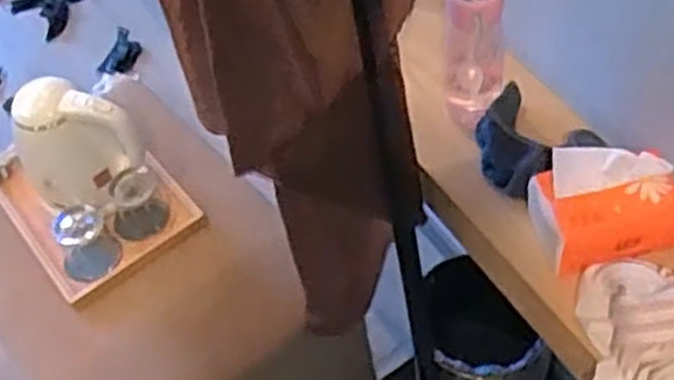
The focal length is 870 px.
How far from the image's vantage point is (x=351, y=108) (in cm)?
88.0

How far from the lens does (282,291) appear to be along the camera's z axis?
3.878ft

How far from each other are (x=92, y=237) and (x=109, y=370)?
0.637 ft

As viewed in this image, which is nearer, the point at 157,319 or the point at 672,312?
the point at 672,312

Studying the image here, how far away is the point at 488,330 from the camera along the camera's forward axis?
1.45 meters

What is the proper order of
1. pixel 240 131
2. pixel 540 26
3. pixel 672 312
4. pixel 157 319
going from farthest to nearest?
pixel 157 319, pixel 540 26, pixel 240 131, pixel 672 312

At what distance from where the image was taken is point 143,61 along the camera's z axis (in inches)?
88.09

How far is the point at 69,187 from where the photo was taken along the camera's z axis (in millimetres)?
1303

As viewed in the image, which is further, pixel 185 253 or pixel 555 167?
pixel 185 253

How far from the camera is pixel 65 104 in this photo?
1234mm

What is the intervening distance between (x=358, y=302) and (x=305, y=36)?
50.1cm

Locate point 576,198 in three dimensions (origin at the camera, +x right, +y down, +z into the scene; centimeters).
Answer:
(24.6, 0.9, 88.2)

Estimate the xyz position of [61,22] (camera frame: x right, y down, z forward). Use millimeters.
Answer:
(-720, -439, 2306)

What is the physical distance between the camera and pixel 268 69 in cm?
84.3

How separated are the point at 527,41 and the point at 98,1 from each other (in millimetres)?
1586

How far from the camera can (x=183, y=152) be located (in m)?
1.47

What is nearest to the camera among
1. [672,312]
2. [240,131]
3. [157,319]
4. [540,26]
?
[672,312]

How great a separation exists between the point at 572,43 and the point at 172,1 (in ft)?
1.52

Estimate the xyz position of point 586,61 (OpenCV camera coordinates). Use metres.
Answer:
(0.291, -0.149, 0.991)

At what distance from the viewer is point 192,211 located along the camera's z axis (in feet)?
4.31

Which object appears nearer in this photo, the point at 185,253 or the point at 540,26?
the point at 540,26

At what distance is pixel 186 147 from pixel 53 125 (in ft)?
0.85

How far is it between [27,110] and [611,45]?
80.1 centimetres
